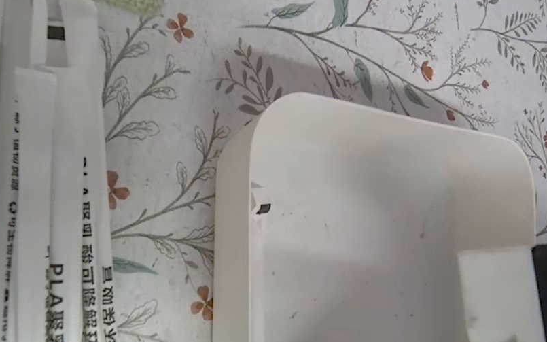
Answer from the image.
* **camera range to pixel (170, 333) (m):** 0.183
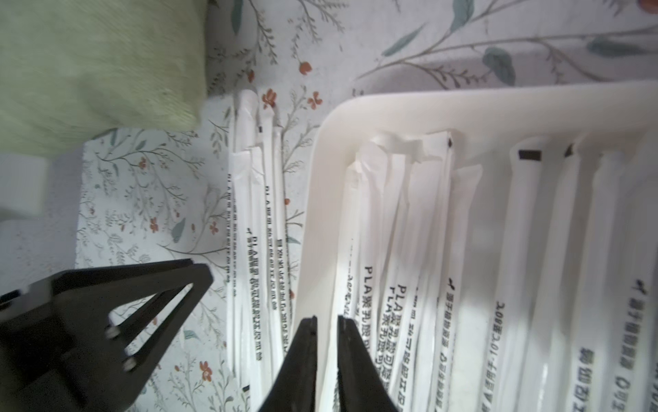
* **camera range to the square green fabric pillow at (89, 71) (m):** 0.126
